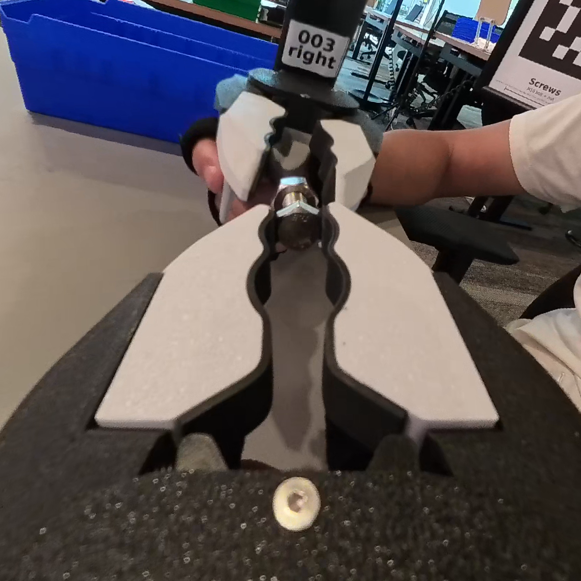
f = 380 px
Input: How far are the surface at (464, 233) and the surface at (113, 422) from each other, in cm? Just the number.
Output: 59.1
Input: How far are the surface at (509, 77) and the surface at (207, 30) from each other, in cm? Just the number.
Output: 57.5
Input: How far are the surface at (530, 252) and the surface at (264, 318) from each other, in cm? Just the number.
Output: 249.0
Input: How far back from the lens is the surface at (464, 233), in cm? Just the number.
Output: 56.6
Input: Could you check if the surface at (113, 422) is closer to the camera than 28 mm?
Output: No
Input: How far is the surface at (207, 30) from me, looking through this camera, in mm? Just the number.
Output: 506
